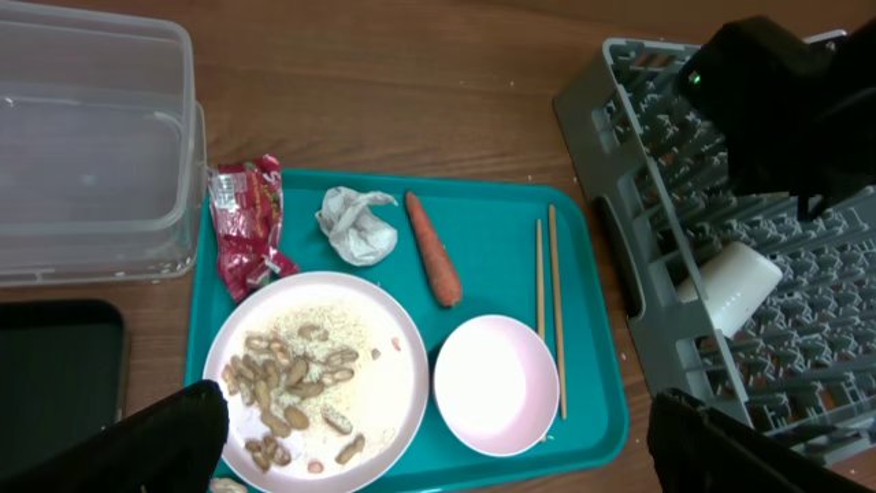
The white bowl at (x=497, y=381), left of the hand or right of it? I'm going with right.
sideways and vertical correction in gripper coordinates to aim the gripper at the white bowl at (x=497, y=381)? The gripper should go 2.2 inches to the right and 9.2 inches down.
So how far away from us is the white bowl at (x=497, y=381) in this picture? Roughly 17.0 inches from the viewpoint.
